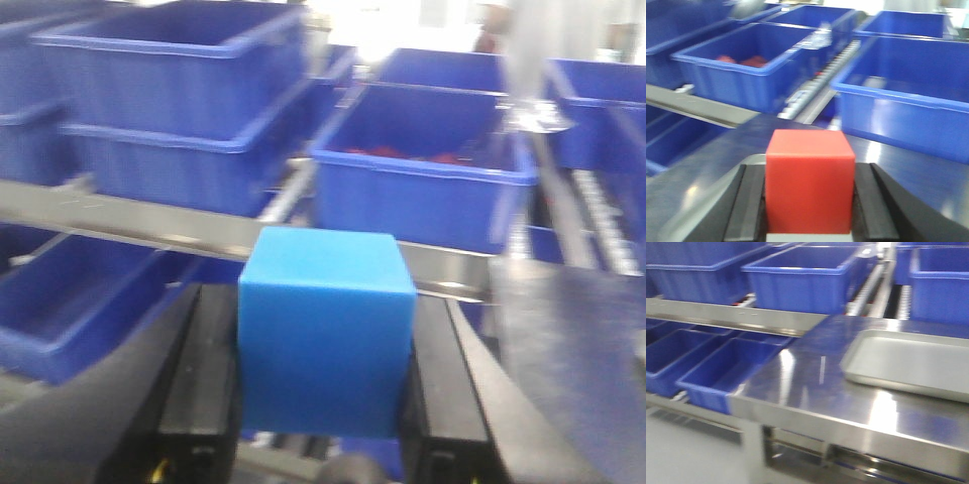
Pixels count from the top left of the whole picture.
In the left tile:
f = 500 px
Given 45 cm, is the spot at x=458, y=220 nearer the camera than that? (Y/N)
N
I want to know how far the bright blue block at pixel x=326, y=332 is from the camera.
9.8 cm
The shelf rail at pixel x=152, y=228 is how far from the camera?
96.8 cm
